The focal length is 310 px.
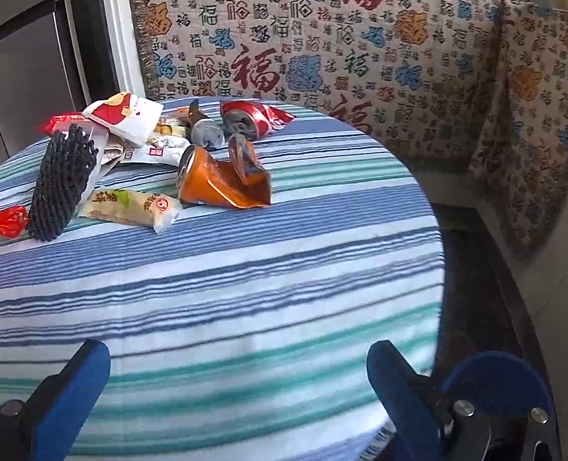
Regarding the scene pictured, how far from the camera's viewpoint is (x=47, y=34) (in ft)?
1.751

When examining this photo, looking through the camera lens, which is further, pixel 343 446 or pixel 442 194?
pixel 442 194

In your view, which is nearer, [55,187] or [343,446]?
[343,446]

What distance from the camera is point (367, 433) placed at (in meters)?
0.130

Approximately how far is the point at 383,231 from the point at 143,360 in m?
0.209

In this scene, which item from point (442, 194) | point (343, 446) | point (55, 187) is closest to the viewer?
point (343, 446)

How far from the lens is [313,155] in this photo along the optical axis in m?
0.366

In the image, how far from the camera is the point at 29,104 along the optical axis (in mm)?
665

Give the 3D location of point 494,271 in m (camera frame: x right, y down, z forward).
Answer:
(0.690, 0.118, 0.834)

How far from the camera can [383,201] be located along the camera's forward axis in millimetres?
296

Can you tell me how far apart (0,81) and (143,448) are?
1.122 meters

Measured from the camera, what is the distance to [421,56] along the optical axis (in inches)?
25.19

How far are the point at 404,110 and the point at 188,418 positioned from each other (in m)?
0.822

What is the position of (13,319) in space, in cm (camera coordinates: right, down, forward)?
(-19.8, 6.4, 15.8)

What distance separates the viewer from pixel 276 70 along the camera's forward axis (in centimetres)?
69.4

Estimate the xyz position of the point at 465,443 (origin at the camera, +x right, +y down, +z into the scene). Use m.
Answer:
(0.047, 0.049, 0.053)

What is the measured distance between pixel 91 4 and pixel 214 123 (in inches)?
23.36

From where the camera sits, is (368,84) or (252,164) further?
(368,84)

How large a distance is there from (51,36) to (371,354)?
965 mm

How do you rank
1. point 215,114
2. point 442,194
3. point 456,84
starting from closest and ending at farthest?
point 215,114, point 456,84, point 442,194

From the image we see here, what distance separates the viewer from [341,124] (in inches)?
18.16

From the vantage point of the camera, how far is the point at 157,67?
679mm

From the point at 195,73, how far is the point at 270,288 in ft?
2.266
